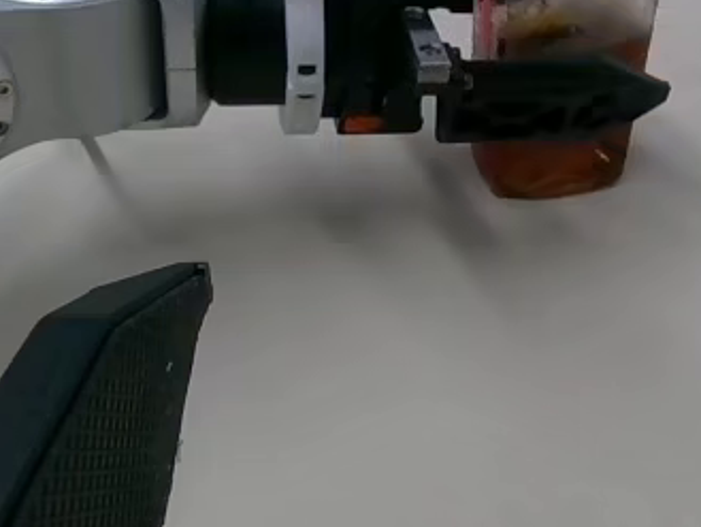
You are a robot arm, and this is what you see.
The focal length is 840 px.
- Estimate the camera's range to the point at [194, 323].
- About 101 millimetres.
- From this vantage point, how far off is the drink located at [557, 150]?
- Approximately 292 millimetres.
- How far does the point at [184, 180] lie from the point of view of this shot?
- It's 320 millimetres away.
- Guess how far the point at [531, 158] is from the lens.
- It's 292 millimetres away.
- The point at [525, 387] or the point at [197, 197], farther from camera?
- My answer is the point at [197, 197].
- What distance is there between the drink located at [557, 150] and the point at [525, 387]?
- Around 95 millimetres.
